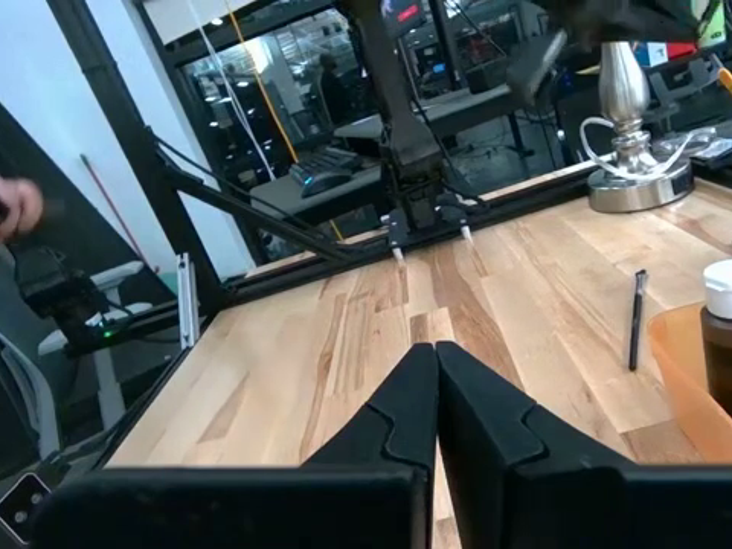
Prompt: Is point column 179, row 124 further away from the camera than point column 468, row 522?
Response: yes

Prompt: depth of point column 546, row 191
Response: 0.75m

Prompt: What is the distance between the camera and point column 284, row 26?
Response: 3.65m

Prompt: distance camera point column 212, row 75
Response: 3.52m

